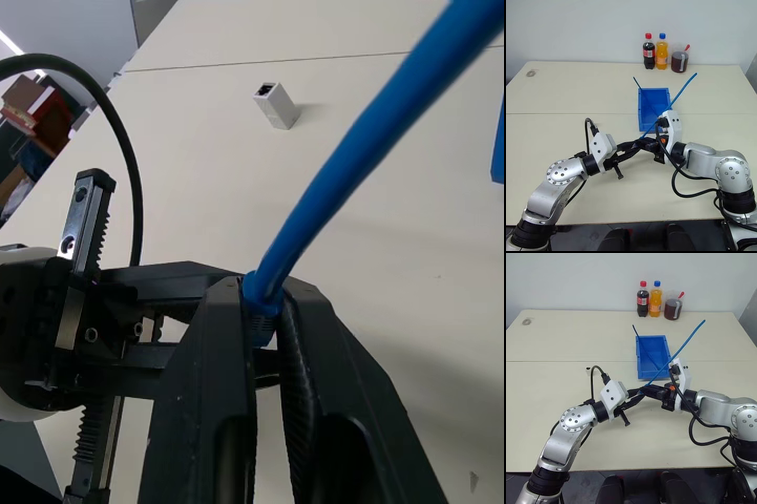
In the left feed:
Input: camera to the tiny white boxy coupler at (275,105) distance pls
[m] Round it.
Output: 0.31m
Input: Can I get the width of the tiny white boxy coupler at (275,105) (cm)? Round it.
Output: 2cm
